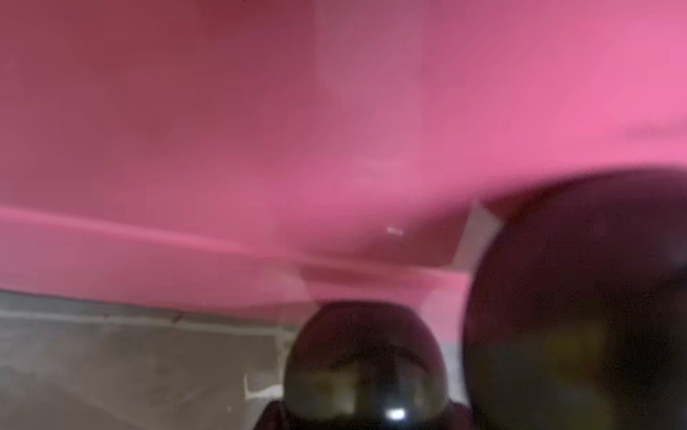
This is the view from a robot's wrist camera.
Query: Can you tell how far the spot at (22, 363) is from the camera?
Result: 10.3 centimeters
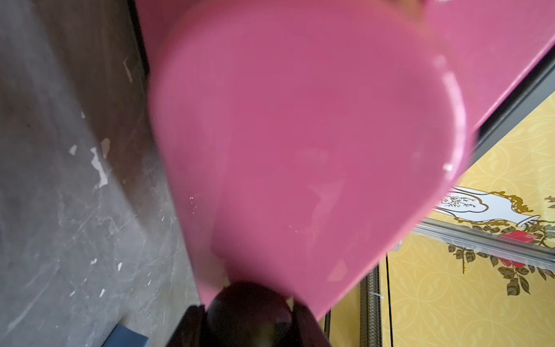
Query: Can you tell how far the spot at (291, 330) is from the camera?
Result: 8.2 centimeters
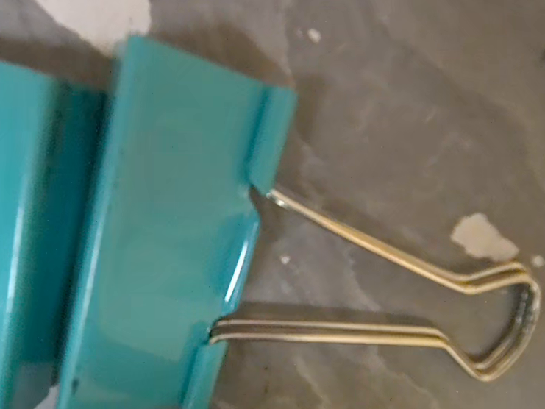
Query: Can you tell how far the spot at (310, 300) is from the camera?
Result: 8.9 centimeters
